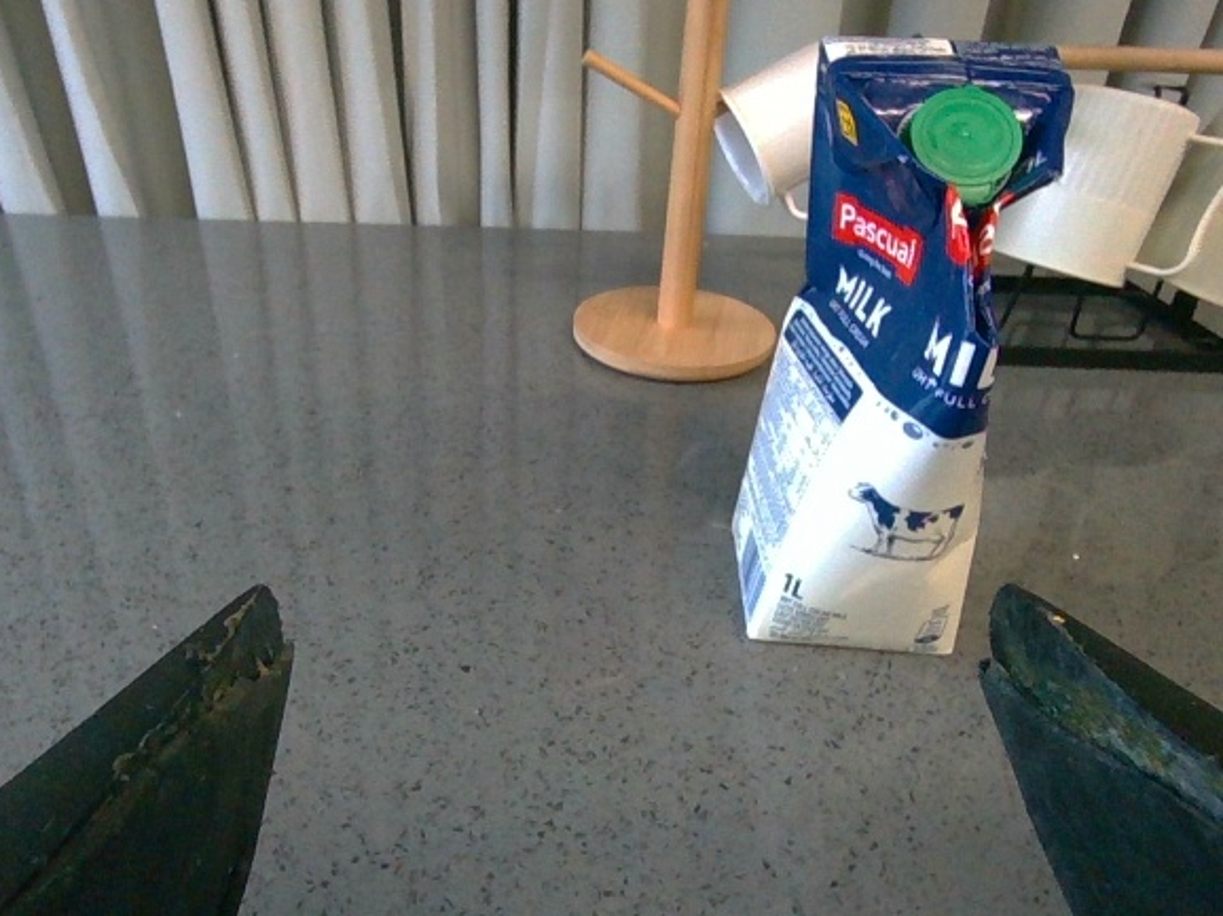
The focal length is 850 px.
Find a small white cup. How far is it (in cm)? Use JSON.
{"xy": [1080, 227], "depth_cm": 46.0}
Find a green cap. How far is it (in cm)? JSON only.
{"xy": [961, 134], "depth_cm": 23.2}
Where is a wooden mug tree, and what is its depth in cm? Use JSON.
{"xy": [669, 333], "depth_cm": 52.3}
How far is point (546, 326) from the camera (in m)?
0.56
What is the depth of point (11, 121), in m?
0.69
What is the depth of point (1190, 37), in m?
0.65
